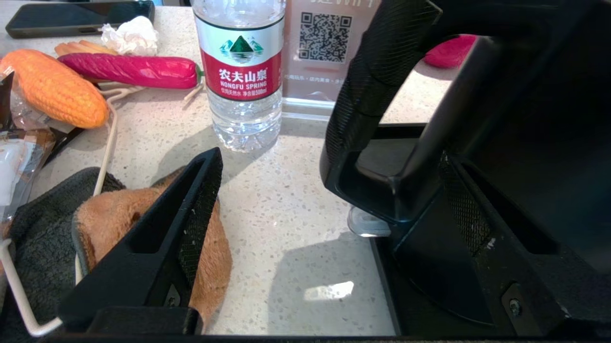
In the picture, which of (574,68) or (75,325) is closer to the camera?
(75,325)

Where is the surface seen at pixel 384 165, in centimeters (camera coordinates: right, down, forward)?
(7.1, -0.9, 28.1)

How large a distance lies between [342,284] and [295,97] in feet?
0.664

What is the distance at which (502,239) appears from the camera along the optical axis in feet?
0.272

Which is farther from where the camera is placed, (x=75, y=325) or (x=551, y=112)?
(x=551, y=112)

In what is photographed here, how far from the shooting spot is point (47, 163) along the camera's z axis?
26.1 centimetres

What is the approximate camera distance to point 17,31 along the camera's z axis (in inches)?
15.28

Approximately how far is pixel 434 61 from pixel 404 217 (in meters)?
0.293

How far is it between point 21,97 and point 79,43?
0.178 metres

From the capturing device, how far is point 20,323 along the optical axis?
0.161m

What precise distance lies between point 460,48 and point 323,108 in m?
0.197

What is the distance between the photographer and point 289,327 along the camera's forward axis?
18.8cm

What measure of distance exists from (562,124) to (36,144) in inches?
12.31

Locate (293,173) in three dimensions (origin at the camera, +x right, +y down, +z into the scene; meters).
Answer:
(-0.011, -0.001, 0.272)

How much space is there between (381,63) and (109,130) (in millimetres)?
271

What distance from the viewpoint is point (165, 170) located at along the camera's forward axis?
261 millimetres

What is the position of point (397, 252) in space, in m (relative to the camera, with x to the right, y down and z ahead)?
(0.063, 0.054, 0.214)

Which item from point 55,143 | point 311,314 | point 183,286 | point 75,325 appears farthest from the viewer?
point 55,143

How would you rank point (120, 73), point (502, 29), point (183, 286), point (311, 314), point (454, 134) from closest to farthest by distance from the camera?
point (183, 286) < point (502, 29) < point (454, 134) < point (311, 314) < point (120, 73)

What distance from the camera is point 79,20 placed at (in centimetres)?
41.5

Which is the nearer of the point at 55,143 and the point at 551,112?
the point at 551,112

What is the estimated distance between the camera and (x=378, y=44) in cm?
12.0

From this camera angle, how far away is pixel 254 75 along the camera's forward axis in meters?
0.230
